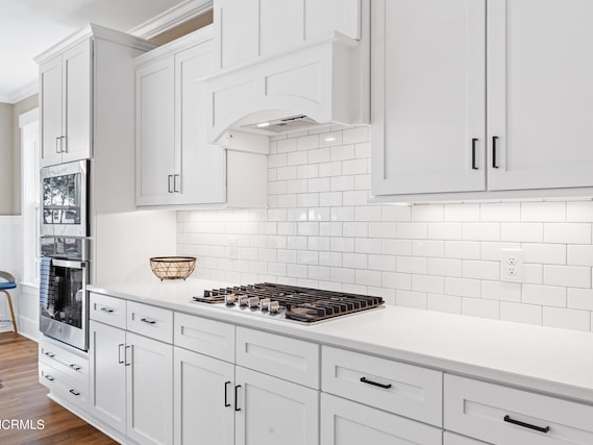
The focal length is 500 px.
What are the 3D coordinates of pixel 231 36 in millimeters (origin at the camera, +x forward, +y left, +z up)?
(2440, 317, 909)

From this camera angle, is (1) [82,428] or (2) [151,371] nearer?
(2) [151,371]

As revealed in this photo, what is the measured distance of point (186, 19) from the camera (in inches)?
135

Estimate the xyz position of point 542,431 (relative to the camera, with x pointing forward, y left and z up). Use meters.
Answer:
(1.31, -0.64, -0.54)

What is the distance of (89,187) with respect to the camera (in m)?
3.05

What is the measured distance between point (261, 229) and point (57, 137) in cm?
163

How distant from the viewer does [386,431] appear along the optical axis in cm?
163

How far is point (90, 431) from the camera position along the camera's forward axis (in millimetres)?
3050

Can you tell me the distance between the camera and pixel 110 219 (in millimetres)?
3121

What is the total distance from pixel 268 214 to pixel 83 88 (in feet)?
4.72

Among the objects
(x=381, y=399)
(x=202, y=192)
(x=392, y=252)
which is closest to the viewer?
(x=381, y=399)

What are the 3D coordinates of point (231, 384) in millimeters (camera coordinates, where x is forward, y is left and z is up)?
(2173, 282, -705)

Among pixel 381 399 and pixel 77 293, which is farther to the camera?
pixel 77 293

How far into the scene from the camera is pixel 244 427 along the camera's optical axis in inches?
83.7

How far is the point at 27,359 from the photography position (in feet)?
15.0

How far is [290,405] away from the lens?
6.38ft

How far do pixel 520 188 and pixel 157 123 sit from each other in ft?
7.27

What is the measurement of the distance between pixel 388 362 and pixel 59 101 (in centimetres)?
290

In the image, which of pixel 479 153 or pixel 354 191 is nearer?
pixel 479 153

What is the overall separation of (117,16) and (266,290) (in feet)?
7.69

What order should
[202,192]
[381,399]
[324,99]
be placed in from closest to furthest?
1. [381,399]
2. [324,99]
3. [202,192]

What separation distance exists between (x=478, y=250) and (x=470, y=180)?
1.50 ft

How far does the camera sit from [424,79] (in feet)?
6.08
